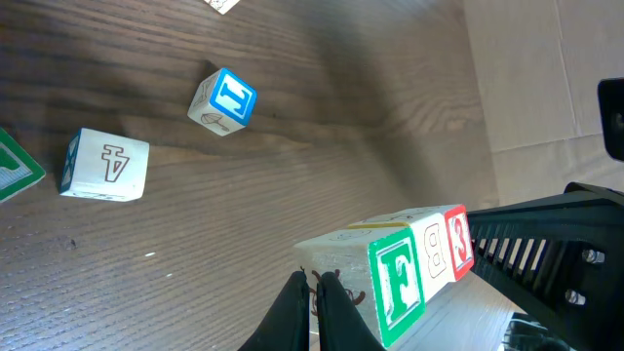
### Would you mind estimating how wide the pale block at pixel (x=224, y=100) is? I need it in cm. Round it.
4 centimeters

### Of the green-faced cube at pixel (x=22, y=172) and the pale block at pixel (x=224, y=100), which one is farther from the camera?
the pale block

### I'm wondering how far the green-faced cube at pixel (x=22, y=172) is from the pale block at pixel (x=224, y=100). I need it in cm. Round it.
11 centimeters

